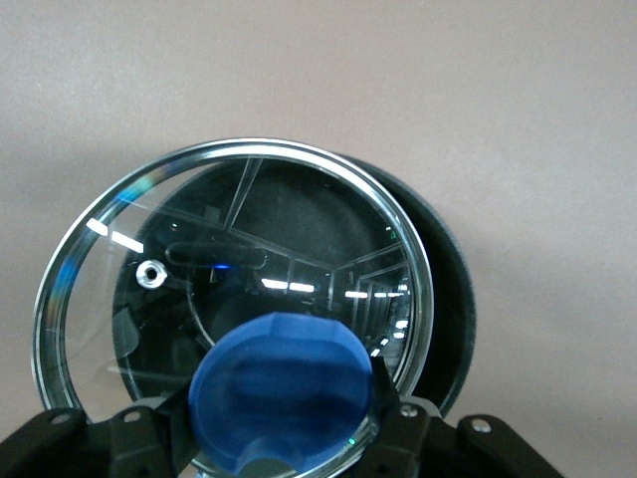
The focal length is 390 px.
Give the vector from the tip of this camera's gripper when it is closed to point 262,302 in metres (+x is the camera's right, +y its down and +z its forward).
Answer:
(-0.022, -0.030, 0.045)

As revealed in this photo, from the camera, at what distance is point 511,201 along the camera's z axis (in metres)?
0.255

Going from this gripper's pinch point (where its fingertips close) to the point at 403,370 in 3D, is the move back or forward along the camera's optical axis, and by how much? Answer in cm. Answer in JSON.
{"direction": "forward", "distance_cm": 3.0}

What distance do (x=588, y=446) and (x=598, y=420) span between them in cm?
2.2

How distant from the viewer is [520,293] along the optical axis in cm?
26.5

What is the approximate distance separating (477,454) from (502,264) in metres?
0.189

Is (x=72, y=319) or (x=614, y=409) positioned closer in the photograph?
(x=72, y=319)

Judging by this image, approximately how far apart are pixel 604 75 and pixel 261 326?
0.269 meters

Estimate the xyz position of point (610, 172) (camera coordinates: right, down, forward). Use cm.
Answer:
(19.2, -4.7, 25.3)

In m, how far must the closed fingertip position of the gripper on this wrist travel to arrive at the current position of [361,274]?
0.069

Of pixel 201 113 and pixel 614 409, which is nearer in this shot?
pixel 201 113

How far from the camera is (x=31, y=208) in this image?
0.811 feet

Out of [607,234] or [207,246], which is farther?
[607,234]

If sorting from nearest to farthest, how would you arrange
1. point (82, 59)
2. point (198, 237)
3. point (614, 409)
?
1. point (198, 237)
2. point (82, 59)
3. point (614, 409)

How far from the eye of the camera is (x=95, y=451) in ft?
0.329

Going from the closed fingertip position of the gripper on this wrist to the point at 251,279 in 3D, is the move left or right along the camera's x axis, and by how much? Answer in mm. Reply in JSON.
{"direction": "left", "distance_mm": 27}

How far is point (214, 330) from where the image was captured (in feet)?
0.663

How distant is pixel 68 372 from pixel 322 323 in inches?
5.25

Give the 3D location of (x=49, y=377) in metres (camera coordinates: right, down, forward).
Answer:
(-0.122, 0.060, 0.171)

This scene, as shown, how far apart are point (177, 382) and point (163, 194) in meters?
0.094

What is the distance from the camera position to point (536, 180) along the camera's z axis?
0.829 feet

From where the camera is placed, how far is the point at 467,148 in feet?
0.815

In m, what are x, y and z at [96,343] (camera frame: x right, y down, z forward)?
(-0.152, 0.067, 0.259)

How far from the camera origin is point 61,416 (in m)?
0.106

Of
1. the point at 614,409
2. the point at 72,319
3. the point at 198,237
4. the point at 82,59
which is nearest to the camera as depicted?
the point at 198,237

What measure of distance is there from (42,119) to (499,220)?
0.984ft

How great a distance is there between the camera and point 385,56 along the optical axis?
0.780 ft
